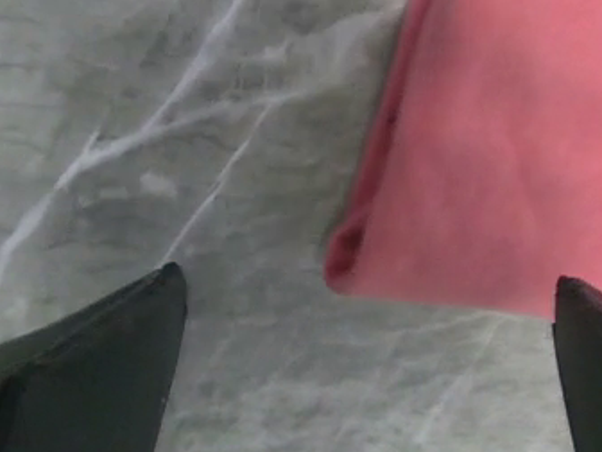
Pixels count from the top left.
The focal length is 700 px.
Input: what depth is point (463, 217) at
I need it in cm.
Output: about 18.7 centimetres
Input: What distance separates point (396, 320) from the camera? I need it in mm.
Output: about 204 millimetres
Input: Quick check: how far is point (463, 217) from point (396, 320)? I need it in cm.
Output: about 3.8 centimetres
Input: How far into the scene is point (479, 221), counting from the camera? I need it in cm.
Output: about 18.9 centimetres
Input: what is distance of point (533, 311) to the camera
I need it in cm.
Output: about 20.6 centimetres
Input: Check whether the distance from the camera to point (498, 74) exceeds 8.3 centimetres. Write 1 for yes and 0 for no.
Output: 1
